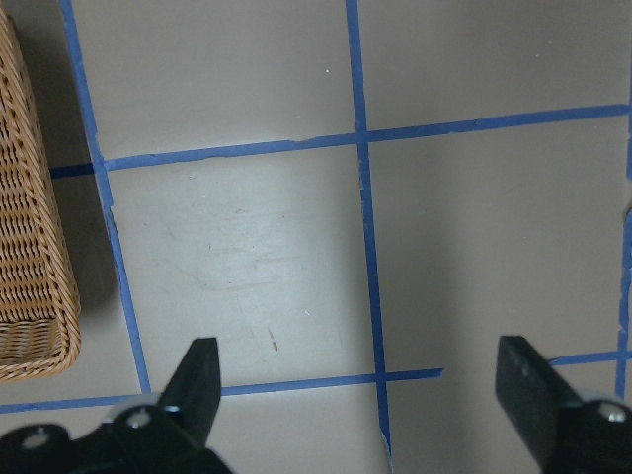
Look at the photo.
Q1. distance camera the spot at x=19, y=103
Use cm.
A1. From the viewpoint of this photo, the spot at x=19, y=103 is 34.6 cm away.

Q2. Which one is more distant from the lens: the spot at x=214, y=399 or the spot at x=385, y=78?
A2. Checking the spot at x=214, y=399 against the spot at x=385, y=78, the farther from the camera turns out to be the spot at x=385, y=78.

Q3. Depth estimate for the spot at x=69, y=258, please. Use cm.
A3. The spot at x=69, y=258 lies at roughly 43.8 cm from the camera.

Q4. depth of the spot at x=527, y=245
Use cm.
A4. The spot at x=527, y=245 lies at roughly 43.0 cm from the camera.

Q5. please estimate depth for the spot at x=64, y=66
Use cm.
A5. The camera sees the spot at x=64, y=66 at a depth of 39.8 cm.

